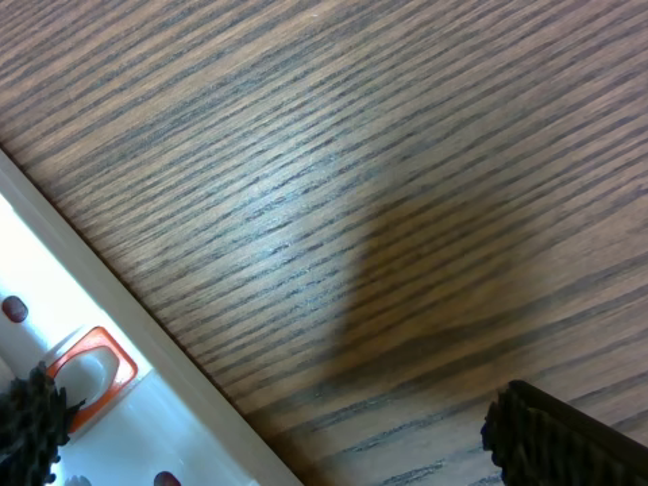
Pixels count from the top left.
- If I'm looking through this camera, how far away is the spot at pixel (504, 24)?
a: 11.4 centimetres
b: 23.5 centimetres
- a
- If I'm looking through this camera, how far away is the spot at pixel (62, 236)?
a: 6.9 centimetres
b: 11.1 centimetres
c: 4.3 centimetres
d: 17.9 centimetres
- b
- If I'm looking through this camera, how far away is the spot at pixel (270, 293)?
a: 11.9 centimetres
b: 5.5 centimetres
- a
